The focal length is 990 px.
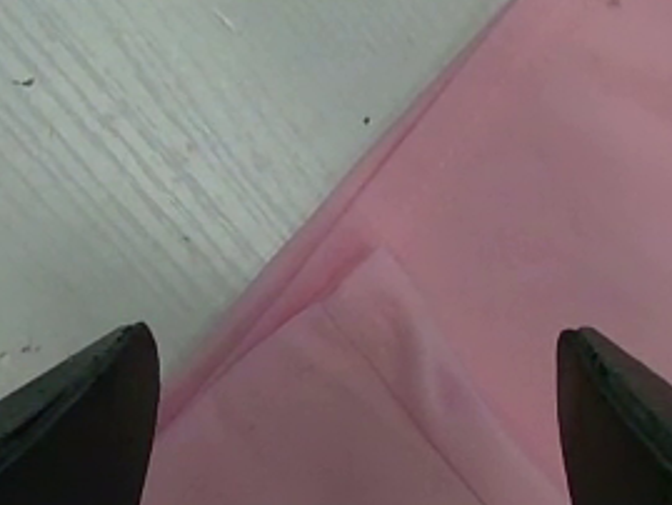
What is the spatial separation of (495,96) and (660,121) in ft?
0.15

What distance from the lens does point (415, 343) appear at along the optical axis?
0.756 ft

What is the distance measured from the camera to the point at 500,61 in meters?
0.24

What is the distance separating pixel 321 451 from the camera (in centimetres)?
22.5

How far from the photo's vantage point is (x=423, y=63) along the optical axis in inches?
9.10

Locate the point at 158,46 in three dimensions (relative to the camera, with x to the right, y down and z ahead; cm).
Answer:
(-3.9, -4.5, 21.7)

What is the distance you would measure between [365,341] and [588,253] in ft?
0.20

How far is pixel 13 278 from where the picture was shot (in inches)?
8.29

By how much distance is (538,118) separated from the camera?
238 millimetres

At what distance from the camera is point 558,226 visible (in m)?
0.24

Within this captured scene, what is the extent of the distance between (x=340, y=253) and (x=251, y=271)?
21 mm

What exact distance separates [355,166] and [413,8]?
0.132ft

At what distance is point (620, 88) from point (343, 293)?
0.288 feet

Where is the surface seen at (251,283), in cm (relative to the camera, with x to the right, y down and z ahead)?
(-1.9, 0.7, 22.2)

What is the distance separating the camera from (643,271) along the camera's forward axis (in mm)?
245

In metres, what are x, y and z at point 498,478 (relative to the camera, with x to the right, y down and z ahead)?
(0.039, 0.054, 0.235)

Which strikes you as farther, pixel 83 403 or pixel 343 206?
pixel 343 206

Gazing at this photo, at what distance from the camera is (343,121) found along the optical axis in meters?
0.23

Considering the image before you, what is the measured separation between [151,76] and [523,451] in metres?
0.12

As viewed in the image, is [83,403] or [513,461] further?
[513,461]
